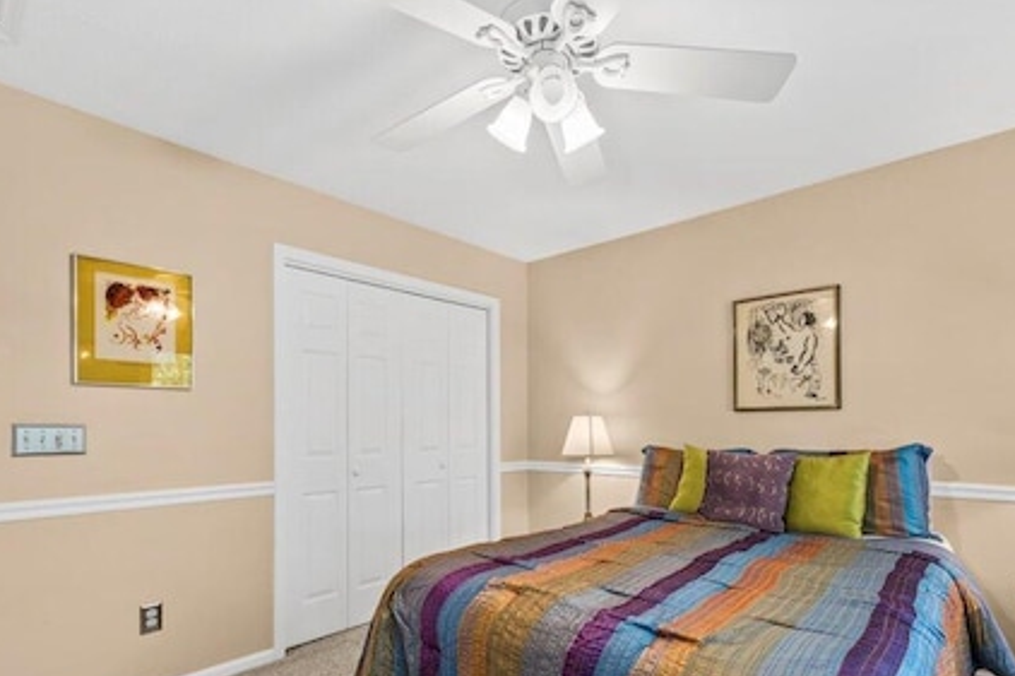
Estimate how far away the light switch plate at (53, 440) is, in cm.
233.6
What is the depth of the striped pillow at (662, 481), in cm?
323.4
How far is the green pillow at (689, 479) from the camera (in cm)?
304.7
